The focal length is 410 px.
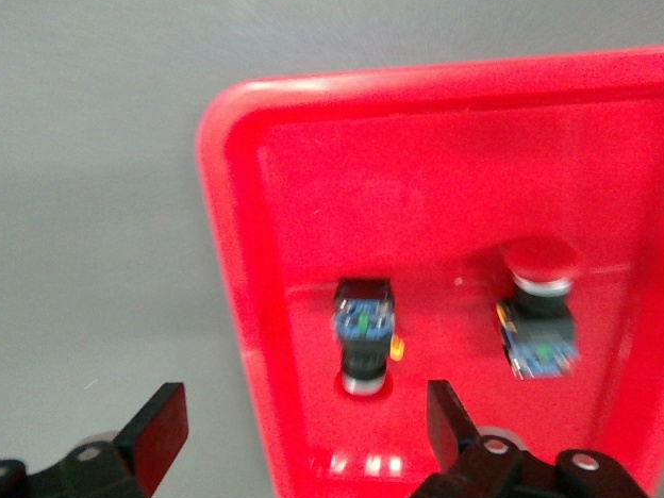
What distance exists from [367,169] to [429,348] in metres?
0.126

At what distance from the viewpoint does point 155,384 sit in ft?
1.031

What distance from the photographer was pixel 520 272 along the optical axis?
21.6 cm

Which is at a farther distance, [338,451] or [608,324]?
[338,451]

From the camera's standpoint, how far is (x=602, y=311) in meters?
0.245

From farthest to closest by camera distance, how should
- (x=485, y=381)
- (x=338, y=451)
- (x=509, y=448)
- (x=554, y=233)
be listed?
1. (x=338, y=451)
2. (x=485, y=381)
3. (x=554, y=233)
4. (x=509, y=448)

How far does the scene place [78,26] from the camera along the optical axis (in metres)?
0.210

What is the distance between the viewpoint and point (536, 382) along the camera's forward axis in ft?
0.893

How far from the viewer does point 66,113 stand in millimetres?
230

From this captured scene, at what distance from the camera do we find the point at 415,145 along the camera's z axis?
0.215m

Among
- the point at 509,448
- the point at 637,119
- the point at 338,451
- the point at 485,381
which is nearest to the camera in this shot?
the point at 509,448

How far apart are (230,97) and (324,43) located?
0.173 feet

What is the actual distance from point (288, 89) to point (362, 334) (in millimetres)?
133

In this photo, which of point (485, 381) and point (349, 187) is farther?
point (485, 381)

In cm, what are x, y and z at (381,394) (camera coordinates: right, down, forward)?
(3.1, 9.0, 25.3)

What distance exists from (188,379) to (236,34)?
236mm

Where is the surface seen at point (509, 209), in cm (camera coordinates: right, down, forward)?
(9.7, -2.2, 22.4)

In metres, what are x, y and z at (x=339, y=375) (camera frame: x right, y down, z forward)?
(0.005, 0.079, 0.257)

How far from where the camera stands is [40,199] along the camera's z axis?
0.256 meters

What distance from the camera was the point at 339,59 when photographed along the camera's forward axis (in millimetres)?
203

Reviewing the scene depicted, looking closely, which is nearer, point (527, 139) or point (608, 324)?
point (527, 139)

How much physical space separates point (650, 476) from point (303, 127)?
0.314 meters

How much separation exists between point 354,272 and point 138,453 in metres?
0.158
